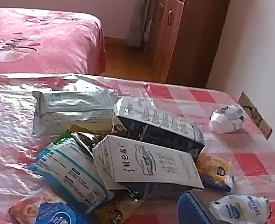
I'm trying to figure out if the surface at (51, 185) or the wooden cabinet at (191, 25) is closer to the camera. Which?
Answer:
The surface at (51, 185).
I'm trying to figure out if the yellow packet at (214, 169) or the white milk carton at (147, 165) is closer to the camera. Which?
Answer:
The white milk carton.
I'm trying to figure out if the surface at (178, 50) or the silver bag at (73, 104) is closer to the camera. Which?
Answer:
The silver bag at (73, 104).
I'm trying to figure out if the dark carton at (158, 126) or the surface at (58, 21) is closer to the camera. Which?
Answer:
The dark carton at (158, 126).
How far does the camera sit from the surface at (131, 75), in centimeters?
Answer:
203.6 cm.
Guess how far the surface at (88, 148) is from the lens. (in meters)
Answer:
0.279 m.
